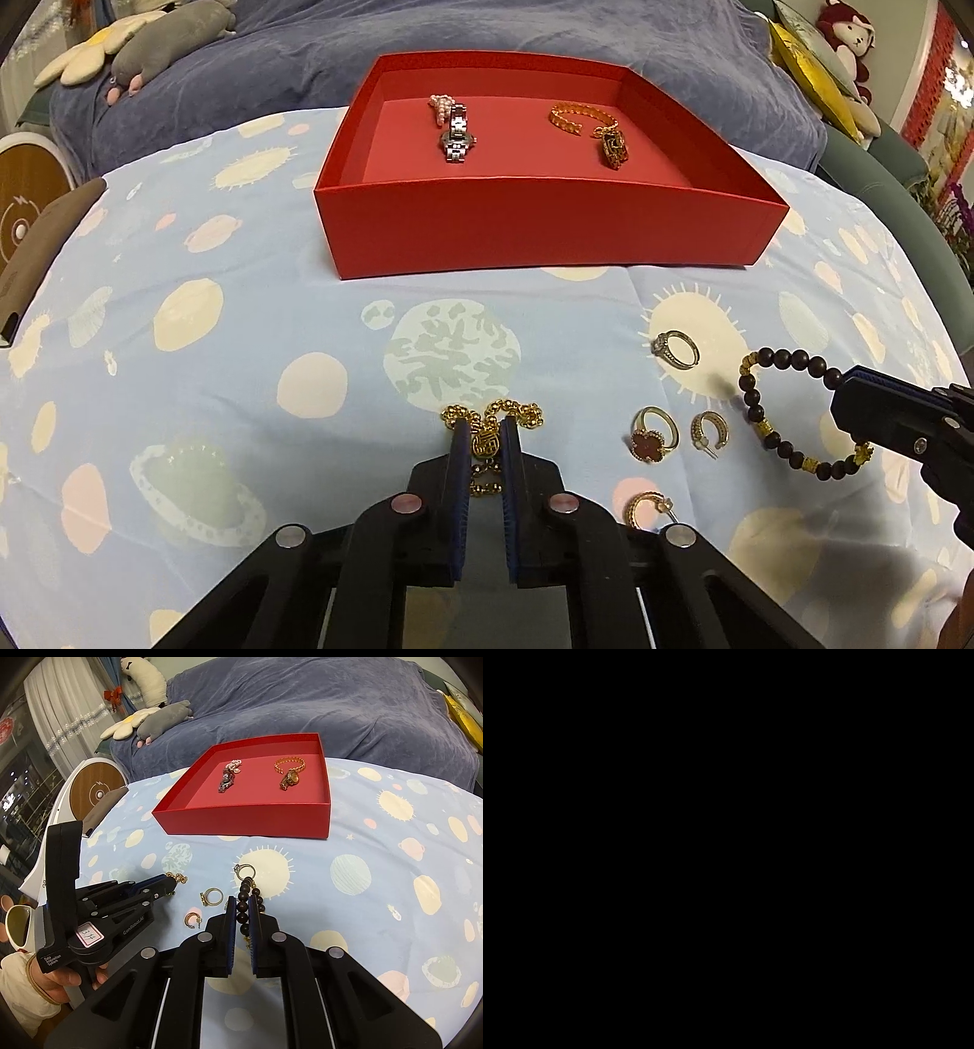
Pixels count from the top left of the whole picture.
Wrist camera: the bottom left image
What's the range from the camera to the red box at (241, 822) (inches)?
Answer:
About 8 inches
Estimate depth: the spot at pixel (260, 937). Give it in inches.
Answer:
About 3 inches
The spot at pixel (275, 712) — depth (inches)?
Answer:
About 25 inches
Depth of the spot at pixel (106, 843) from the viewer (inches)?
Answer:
About 13 inches
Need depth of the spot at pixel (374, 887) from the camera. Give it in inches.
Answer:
About 6 inches
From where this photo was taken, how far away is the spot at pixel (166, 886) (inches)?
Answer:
About 8 inches
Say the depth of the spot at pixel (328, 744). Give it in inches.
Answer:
About 23 inches
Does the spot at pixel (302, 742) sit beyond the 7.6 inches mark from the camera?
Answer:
Yes
